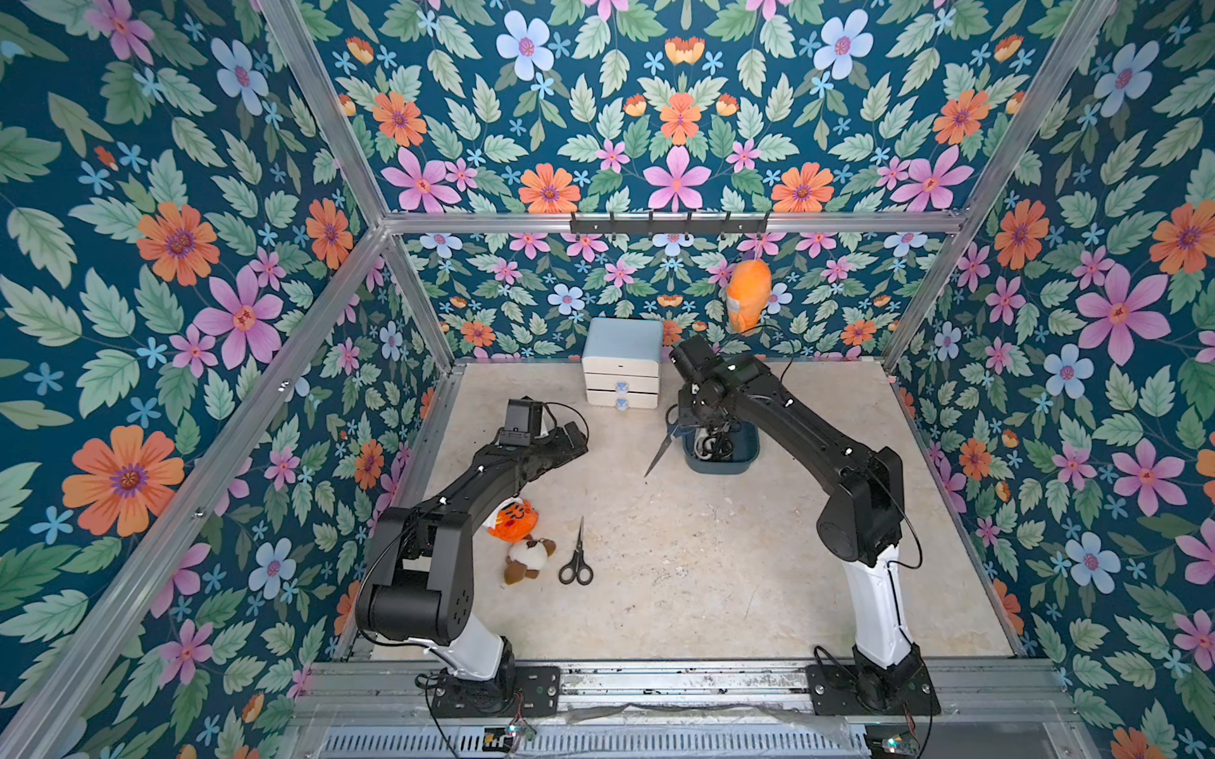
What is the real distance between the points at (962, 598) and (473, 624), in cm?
84.9
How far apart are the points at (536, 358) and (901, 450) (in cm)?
93.4
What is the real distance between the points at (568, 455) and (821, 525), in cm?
45.1
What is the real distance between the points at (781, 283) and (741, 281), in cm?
16.2
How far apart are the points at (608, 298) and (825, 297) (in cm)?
52.6
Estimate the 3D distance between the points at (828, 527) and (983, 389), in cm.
60.6
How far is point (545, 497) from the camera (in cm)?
98.8
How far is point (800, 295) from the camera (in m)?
1.120
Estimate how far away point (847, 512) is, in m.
0.531
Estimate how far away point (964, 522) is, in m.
0.990
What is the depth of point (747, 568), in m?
0.890
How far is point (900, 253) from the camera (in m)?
1.029
